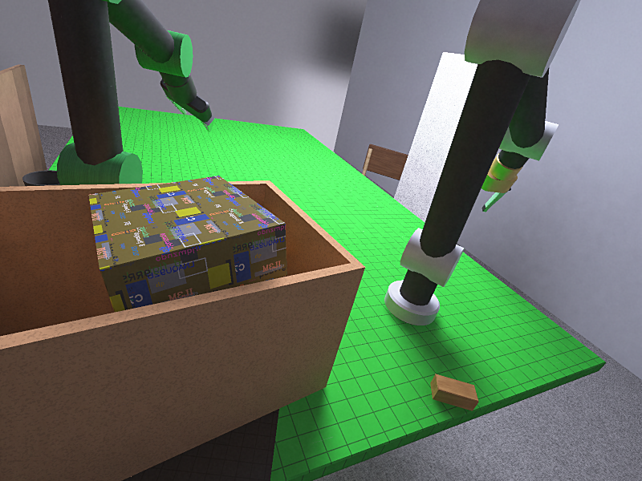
Query: Who is nearer to the camera, the block at 453,392 or the box at 183,241?
Result: box
Query: Which one is deeper in the image, the surface at 516,6 or the surface at 302,166?
Result: surface at 302,166
Query: How far away from the viewer does the surface at 181,83 sit (centimetres)?
Result: 73.1
Query: nearer the camera? the surface at 125,456 or the surface at 285,406
Result: surface at 125,456
Query: What is the depth value of the surface at 221,272 (centimetres)?
Result: 31.5
Query: How far is the surface at 270,265 from where the picture was taken (centimetres)?
Result: 34.5
